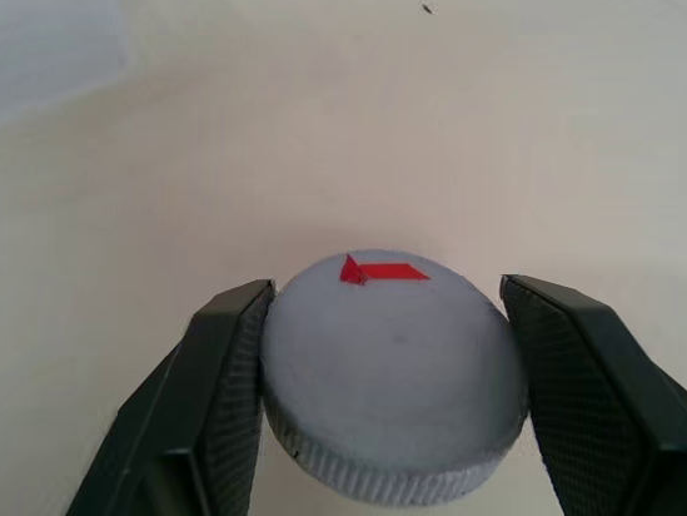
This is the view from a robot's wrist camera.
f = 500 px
Prompt: what is distance of the point at (381, 475) to the camera
Use inches.
Response: Roughly 3 in.

Prompt: Let me know the depth of the point at (333, 465). Use inches.
Response: It's about 3 in away.

Prompt: How far does the point at (411, 358) lie from the point of view of this shot? Use inches.
Response: Its depth is about 3 in.

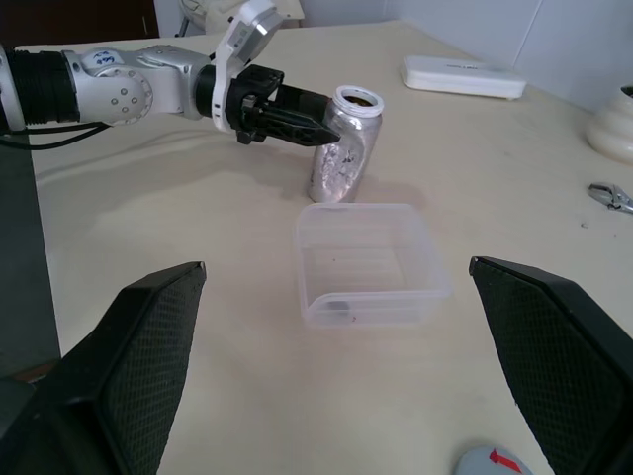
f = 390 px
Prompt: what is distance of the point at (336, 244) to the camera
Use inches.
Response: Roughly 15 in.

Prompt: Let me know the depth of the point at (52, 182). Use inches.
Response: It's about 16 in away.

Prompt: How far does the point at (148, 151) lie from the point of view of this shot? Use inches.
Response: Its depth is about 18 in.

